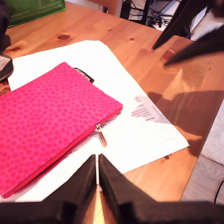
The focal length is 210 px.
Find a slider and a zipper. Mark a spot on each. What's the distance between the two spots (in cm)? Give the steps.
Slider: at (99, 126), depth ~ 29.6 cm
Zipper: at (64, 152), depth ~ 26.9 cm
Offset in the image plane ~ 5.5 cm
Depth offset = 29.6 - 26.9 = 2.7 cm
Total distance = sqrt(offset in the image plane**2 + depth offset**2) = sqrt(5.5**2 + 2.7**2) = 6.1 cm
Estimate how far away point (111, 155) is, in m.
0.29
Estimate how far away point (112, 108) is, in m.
0.31
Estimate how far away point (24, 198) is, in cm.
25.0
